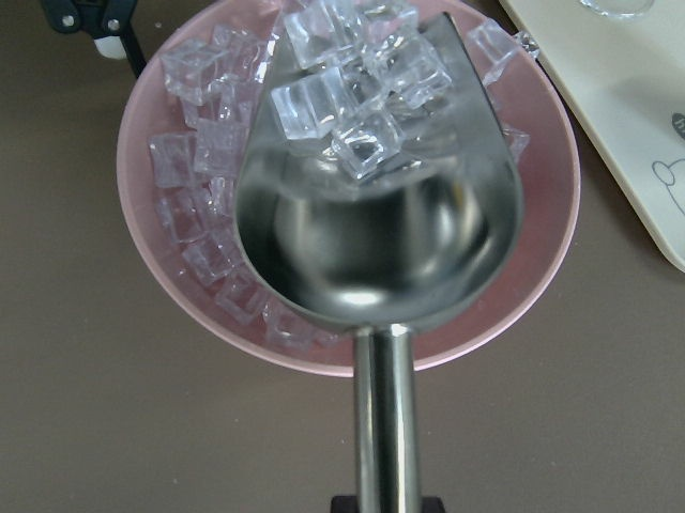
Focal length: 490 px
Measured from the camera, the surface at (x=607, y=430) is 27.2 centimetres away.
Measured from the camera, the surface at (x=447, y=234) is 13.2 centimetres away.
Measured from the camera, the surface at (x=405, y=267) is 12.7 centimetres away.
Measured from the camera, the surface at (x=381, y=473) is 10.0 centimetres away.
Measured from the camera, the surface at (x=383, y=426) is 10.3 centimetres away.
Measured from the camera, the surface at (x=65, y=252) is 28.8 centimetres away.
